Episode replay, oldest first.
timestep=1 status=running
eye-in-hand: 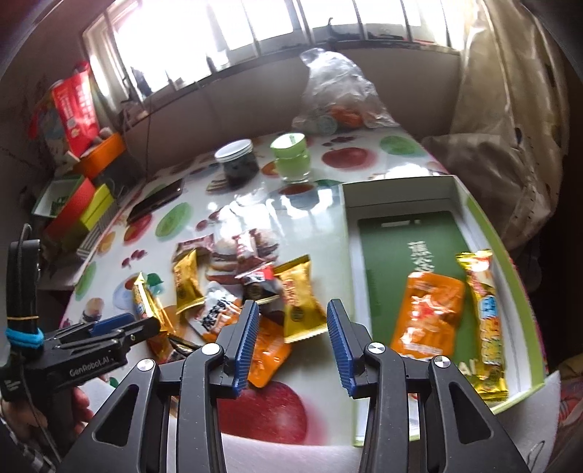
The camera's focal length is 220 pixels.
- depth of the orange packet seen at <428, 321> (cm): 14
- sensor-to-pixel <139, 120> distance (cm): 53
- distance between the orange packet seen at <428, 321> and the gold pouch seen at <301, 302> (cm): 11
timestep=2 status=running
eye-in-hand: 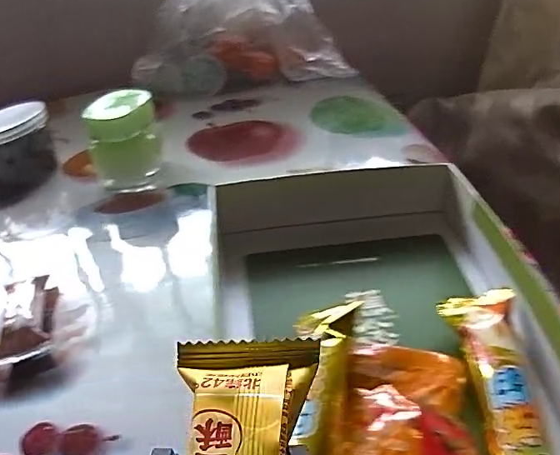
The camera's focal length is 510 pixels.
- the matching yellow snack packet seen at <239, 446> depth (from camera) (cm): 11
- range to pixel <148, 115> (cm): 37
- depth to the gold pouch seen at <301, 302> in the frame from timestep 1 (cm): 18
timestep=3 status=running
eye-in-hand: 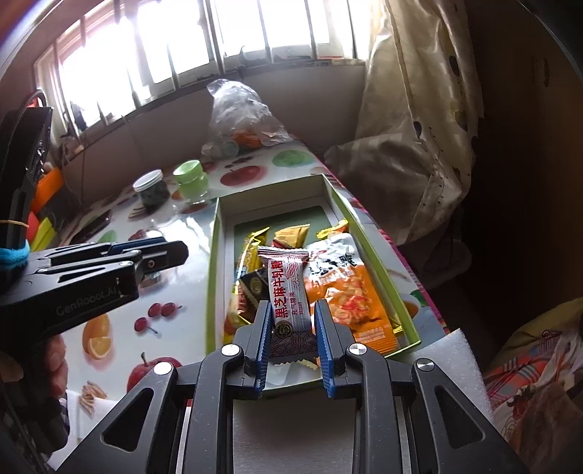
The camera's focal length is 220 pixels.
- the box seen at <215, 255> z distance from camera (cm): 22
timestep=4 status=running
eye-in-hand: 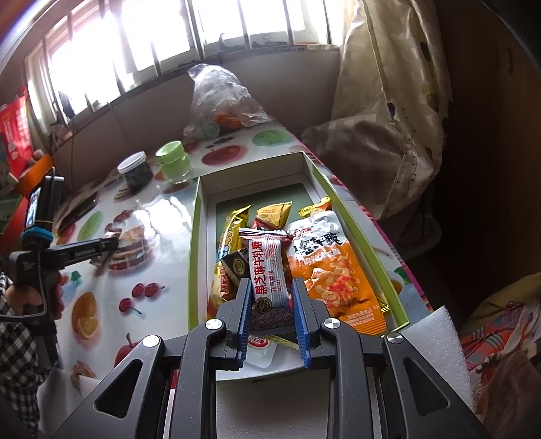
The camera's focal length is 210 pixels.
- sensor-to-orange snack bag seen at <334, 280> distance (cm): 14
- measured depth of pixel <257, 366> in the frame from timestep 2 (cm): 13
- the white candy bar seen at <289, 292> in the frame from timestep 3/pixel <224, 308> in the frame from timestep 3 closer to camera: white candy bar seen at <289, 292> in the frame from timestep 3
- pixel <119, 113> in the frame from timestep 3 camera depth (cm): 46
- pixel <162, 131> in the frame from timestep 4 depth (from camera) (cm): 54
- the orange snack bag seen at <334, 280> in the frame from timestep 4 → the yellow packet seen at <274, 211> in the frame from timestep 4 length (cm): 10
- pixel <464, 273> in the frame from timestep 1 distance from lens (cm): 16
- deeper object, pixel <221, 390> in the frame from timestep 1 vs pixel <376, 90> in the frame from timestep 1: pixel <376, 90> in the frame from timestep 1
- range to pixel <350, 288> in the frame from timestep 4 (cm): 13
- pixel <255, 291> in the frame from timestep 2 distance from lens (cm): 27
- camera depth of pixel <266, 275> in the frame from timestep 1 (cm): 21
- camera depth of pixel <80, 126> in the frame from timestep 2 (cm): 51
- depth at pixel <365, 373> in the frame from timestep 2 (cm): 21
